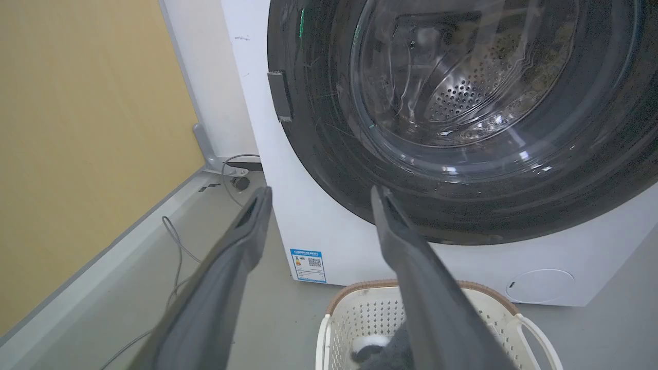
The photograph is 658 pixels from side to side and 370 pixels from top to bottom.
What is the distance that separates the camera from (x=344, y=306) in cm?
42.9

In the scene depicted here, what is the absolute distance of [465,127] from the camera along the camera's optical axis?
36.3 centimetres

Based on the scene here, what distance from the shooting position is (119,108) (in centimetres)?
70.5

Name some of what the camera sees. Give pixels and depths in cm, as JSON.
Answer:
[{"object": "perforated drum", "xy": [462, 92], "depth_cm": 34.3}, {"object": "washing machine door", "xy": [329, 169], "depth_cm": 36.8}]

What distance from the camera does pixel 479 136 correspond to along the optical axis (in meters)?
0.363

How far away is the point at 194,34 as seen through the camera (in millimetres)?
846

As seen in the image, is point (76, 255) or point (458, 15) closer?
point (458, 15)

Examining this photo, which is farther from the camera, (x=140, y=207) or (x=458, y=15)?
(x=140, y=207)

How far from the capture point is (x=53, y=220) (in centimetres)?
57.8

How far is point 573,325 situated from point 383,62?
630mm

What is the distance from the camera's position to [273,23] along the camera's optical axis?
0.905 feet

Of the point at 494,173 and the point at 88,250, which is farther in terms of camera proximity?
the point at 88,250

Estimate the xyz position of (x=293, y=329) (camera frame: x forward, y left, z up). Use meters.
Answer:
(0.534, 0.070, -0.326)

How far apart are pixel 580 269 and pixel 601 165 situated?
239 mm

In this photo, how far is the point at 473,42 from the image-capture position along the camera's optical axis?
30.5 centimetres

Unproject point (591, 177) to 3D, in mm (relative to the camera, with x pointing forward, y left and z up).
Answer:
(302, -339, 1)

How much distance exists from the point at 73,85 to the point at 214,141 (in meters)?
0.513

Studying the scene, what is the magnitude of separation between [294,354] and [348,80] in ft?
1.695
